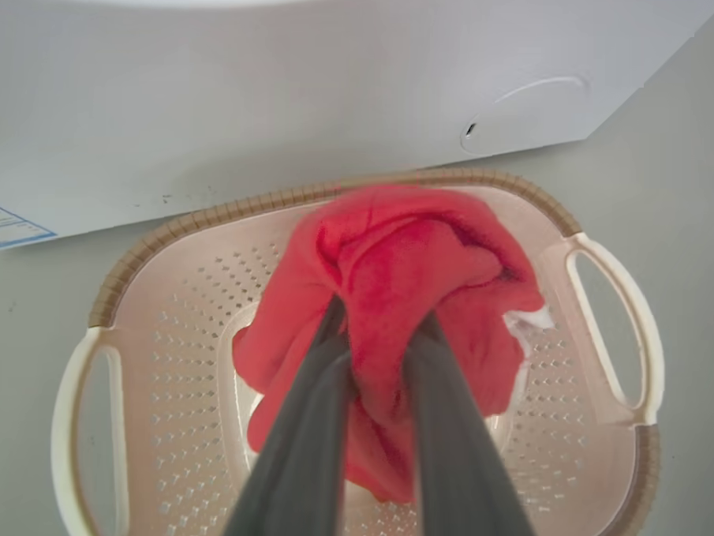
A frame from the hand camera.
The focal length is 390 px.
camera depth of the point at (557, 226) - 24.6 cm
the point at (544, 88) → the point at (222, 282) length - 29.5 cm
d(the point at (367, 84), the point at (557, 226)) - 15.6 cm
the point at (162, 414) depth from viewpoint - 27.1 cm
distance from the point at (583, 31) to the point at (603, 402) - 24.2 cm
depth of the point at (603, 402) - 23.2 cm
the point at (222, 282) z-depth - 30.9 cm
more distant of the point at (544, 88) / the point at (367, 84) - The point at (544, 88)
